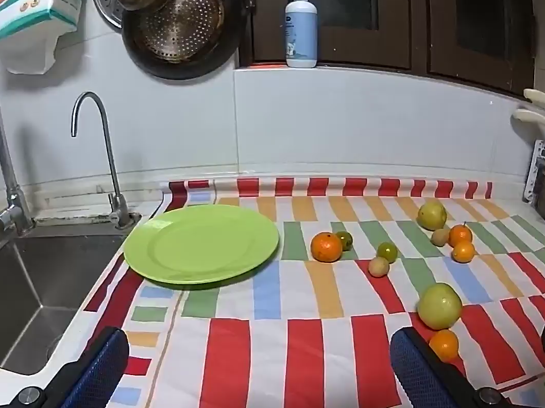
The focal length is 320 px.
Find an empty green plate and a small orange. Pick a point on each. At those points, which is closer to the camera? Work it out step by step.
Empty green plate: pixel (200, 245), depth: about 45.4 cm
Small orange: pixel (444, 344), depth: about 24.6 cm
Compare the depths: 24.6 < 45.4
Closer: small orange
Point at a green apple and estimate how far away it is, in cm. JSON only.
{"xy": [439, 306], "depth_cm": 27.8}
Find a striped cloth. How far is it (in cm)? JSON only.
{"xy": [263, 353], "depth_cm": 28.7}
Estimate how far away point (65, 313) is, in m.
0.632
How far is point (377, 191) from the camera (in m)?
0.604
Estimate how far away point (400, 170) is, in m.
0.602
